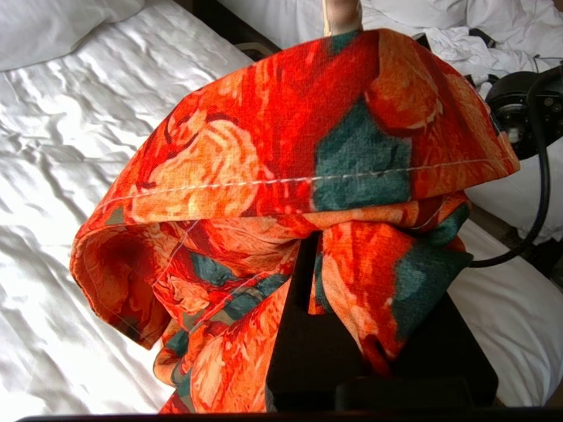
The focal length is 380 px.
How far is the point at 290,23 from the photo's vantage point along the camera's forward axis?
4.325 ft

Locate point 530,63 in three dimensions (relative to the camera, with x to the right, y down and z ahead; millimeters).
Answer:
(755, -451, 1081)

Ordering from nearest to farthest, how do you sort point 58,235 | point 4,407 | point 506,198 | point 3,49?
1. point 4,407
2. point 58,235
3. point 3,49
4. point 506,198

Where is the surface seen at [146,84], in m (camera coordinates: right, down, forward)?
(-0.262, -0.247, 0.768)

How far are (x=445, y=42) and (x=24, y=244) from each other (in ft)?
3.792

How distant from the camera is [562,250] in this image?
1181 millimetres

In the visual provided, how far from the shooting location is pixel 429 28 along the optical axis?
113.2cm

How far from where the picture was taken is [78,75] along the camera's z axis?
2.514 ft

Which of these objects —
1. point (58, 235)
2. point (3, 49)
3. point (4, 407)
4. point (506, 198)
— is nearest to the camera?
point (4, 407)

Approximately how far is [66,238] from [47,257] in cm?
3.3

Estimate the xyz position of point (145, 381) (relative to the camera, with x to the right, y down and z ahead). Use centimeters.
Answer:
(-14.5, 18.4, 41.6)

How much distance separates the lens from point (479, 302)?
1.741ft

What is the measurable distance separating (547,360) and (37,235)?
2.396 ft

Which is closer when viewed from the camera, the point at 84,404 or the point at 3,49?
the point at 84,404

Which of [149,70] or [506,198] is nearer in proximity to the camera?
[149,70]

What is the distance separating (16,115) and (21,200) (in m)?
0.196

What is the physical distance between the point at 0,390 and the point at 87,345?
0.081 meters

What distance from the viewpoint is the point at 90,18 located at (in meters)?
0.824

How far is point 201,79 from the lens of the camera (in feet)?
2.610

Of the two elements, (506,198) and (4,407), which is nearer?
(4,407)

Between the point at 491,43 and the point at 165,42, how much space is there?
951 millimetres

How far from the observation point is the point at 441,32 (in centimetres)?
111.6

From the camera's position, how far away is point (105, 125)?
2.217 feet
